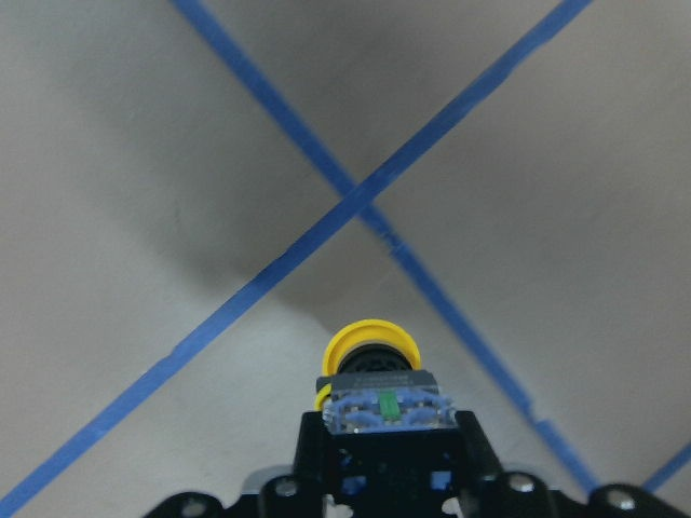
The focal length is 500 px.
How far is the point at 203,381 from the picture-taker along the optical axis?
0.270 m

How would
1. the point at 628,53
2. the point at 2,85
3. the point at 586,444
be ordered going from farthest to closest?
the point at 586,444 > the point at 628,53 > the point at 2,85

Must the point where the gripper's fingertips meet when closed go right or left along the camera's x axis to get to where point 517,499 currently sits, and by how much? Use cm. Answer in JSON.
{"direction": "right", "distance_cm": 2.4}

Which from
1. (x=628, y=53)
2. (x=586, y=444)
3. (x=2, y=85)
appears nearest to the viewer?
(x=2, y=85)

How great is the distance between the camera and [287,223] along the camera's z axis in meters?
0.271

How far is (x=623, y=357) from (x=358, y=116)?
0.204 meters

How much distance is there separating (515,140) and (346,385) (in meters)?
0.170

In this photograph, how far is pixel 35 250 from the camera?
0.813ft

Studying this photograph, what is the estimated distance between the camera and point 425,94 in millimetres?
265

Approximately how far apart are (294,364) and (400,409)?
0.454 ft

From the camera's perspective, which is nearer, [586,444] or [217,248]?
[217,248]

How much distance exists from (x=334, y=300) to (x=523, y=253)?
0.107 m

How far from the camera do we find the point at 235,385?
0.900 ft

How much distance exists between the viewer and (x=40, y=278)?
0.249 metres

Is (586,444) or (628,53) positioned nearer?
(628,53)

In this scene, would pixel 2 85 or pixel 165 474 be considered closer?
pixel 2 85

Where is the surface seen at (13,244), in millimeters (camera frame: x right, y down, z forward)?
(-166, -7, 245)

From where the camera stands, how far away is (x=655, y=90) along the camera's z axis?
268mm

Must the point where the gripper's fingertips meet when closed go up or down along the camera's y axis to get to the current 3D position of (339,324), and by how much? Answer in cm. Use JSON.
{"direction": "up", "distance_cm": 2.1}

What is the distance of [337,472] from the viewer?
13.7cm

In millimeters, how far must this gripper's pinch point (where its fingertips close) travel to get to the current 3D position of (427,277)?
127

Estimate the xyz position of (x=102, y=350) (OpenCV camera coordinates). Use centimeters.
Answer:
(-12.8, 4.8, 25.8)

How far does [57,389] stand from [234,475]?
10.4 cm

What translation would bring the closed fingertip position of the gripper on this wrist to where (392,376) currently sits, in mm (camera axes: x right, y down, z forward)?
(2, -19, 8)

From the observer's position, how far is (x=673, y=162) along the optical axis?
0.274 m

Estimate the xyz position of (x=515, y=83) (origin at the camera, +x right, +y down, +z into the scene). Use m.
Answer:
(0.087, -0.092, 0.263)
